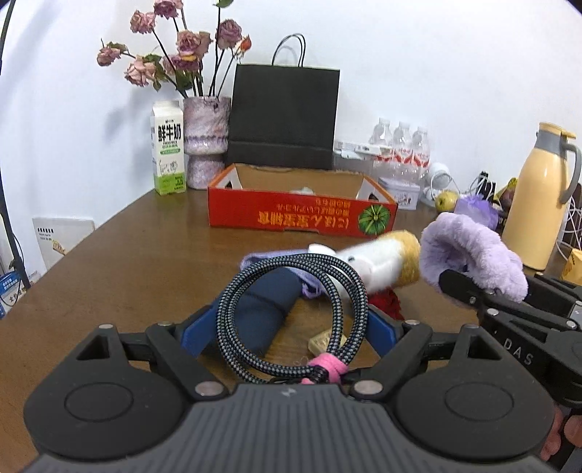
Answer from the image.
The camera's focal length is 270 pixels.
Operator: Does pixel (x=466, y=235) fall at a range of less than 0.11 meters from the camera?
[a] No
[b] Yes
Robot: [a] No
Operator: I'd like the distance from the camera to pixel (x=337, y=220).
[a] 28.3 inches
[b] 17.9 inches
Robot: [b] 17.9 inches
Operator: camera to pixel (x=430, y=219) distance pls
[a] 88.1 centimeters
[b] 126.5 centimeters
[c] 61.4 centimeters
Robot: [c] 61.4 centimeters
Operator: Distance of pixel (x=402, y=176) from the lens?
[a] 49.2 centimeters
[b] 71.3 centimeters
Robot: [b] 71.3 centimeters
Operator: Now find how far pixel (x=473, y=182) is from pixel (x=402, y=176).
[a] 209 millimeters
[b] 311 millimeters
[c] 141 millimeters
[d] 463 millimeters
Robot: [b] 311 millimeters
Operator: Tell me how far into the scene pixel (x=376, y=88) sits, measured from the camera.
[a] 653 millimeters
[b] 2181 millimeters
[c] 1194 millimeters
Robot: [a] 653 millimeters
